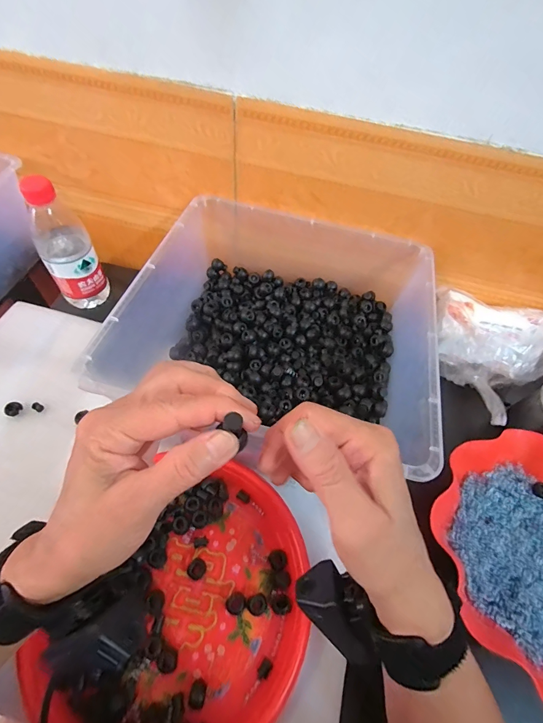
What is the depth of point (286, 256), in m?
0.345
